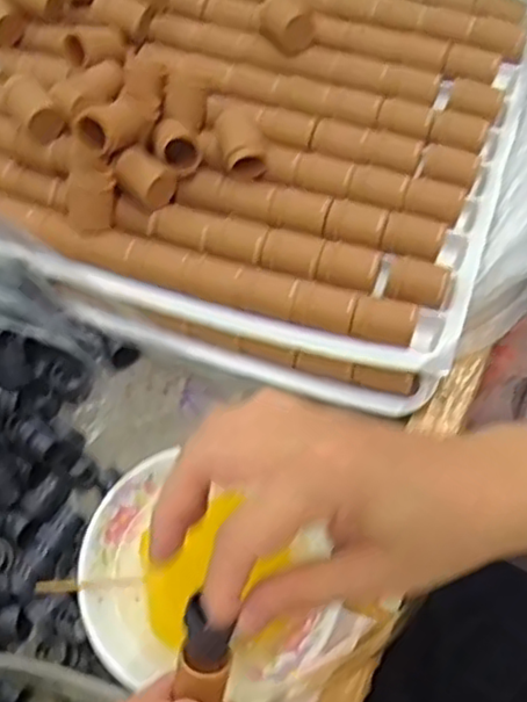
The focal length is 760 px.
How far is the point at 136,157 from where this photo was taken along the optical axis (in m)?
0.457

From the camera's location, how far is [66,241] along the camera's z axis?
0.455m

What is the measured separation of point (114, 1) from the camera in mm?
516

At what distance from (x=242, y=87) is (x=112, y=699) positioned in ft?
1.238

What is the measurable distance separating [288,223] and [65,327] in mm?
145

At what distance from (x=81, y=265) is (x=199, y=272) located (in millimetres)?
72

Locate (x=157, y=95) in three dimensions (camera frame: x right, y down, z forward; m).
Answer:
(-0.066, -0.157, 0.481)

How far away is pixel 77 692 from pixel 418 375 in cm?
24.3

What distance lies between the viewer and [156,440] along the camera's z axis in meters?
0.447

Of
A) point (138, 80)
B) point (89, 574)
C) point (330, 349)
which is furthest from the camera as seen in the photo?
point (138, 80)

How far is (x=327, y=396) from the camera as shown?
1.450 feet

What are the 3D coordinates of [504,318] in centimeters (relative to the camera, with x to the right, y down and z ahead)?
(13.9, -1.8, 44.7)

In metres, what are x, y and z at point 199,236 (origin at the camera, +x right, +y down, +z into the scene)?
(-0.039, -0.068, 0.459)

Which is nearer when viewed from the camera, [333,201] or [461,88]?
[333,201]

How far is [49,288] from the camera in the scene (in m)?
0.451

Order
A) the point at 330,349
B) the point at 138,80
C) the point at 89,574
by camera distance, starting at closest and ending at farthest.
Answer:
the point at 89,574, the point at 330,349, the point at 138,80

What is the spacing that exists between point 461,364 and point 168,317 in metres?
0.171

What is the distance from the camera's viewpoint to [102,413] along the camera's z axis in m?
0.461

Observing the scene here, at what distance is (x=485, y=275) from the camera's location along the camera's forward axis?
44.5 cm

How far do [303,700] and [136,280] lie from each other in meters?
0.249

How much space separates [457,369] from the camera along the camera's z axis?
1.432 ft
